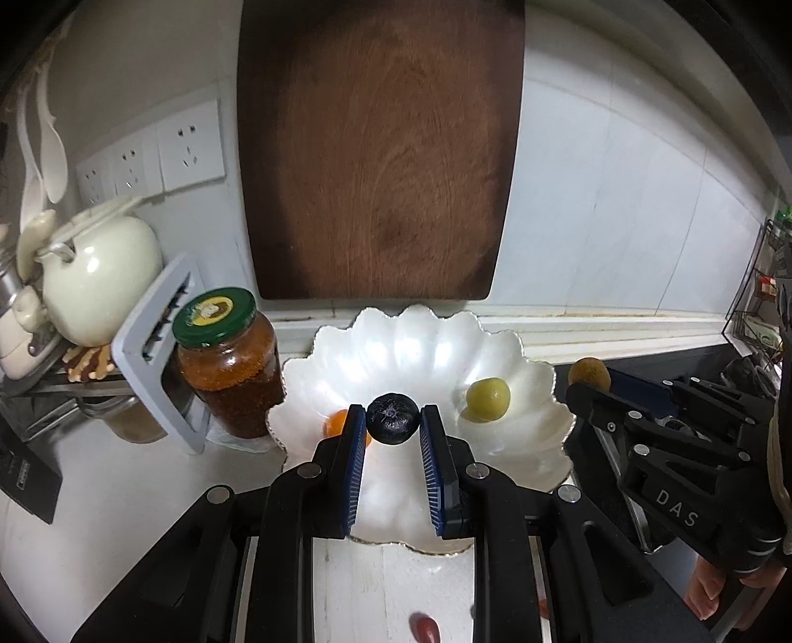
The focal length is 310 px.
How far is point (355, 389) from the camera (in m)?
0.337
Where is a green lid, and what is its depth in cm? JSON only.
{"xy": [221, 313], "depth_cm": 22.9}
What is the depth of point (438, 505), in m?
0.068
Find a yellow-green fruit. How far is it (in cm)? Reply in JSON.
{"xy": [488, 396], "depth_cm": 29.3}
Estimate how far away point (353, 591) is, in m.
0.184
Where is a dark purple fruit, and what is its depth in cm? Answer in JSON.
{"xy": [391, 416], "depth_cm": 11.6}
